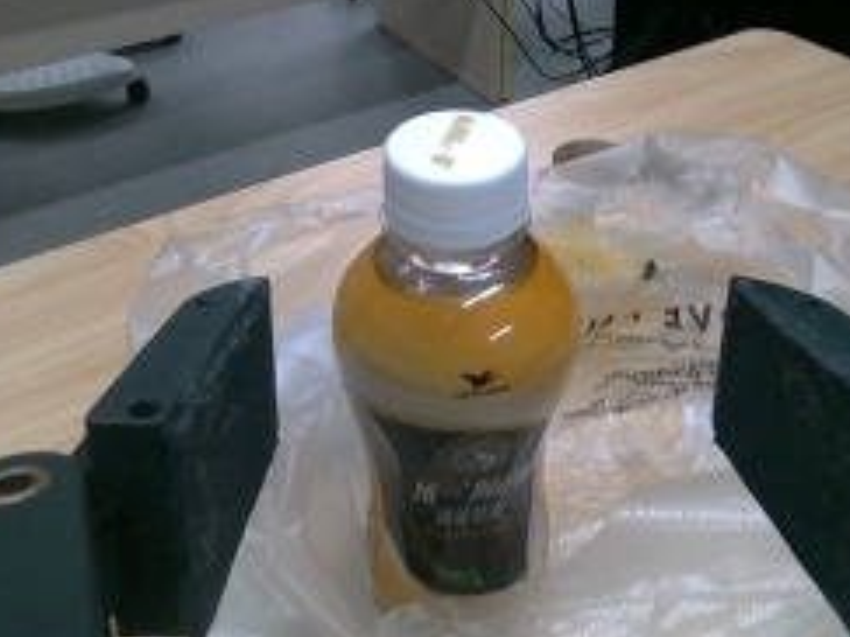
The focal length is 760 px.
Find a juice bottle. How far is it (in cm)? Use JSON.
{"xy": [456, 376], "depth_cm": 16.2}
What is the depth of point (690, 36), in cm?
146.0
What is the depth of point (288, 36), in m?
2.097
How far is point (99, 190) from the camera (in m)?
1.553
